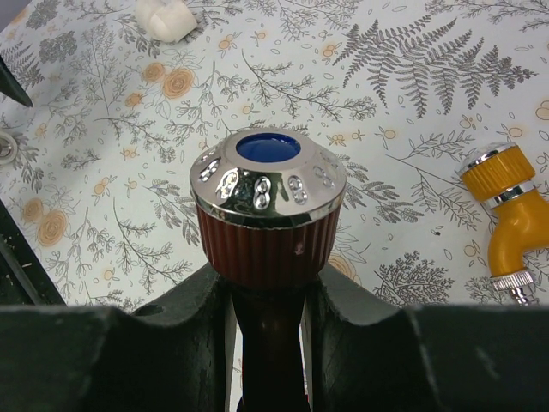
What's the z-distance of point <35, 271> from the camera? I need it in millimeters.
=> I'd say 344 millimeters.
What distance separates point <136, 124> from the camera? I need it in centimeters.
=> I'd say 35.9 centimeters.
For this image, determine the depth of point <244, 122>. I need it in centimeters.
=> It's about 31.9 centimeters away.
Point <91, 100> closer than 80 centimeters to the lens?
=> Yes.
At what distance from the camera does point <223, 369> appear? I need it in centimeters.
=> Roughly 8.7 centimeters.
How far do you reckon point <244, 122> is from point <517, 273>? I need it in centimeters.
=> I get 24.3 centimeters.
